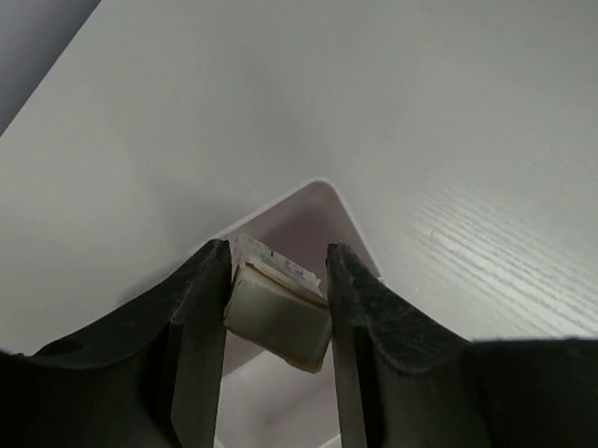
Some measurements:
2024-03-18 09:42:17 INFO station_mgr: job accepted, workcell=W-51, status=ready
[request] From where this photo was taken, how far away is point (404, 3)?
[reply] 13.2 in.
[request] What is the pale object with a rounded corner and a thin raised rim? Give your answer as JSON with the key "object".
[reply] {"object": "tray"}
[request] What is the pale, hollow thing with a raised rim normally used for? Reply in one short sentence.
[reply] It is normally used for holding or storing small things.
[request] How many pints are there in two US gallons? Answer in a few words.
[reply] 16 pints
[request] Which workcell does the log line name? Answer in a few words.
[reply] W-51
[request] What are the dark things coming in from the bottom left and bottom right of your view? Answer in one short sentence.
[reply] They are the black fingers of my gripper.
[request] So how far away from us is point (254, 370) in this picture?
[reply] 12.3 in.
